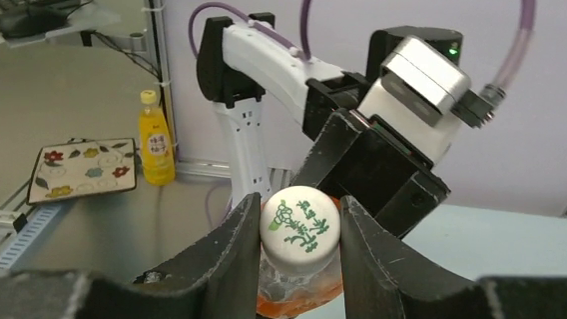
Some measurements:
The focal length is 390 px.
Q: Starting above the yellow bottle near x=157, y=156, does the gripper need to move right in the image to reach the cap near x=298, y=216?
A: yes
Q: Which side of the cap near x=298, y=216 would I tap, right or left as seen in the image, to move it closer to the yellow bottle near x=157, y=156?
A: right
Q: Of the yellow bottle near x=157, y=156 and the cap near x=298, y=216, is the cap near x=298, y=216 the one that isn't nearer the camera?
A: no
